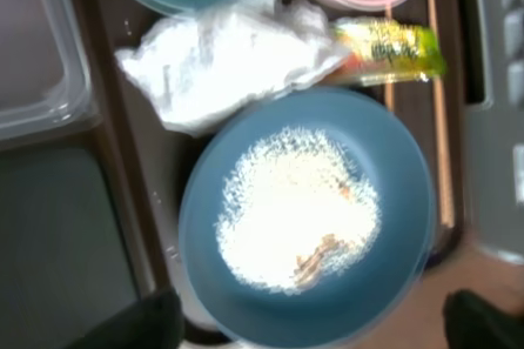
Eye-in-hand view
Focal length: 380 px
Determine the physical width of the light-blue bowl at column 308, row 320.
(A) 20 centimeters
(B) 14 centimeters
(A) 20 centimeters
Looking at this photo, what's the depth of the light-blue bowl at column 308, row 320?
(A) 32 centimeters
(B) 300 centimeters
(C) 143 centimeters
(D) 68 centimeters
(A) 32 centimeters
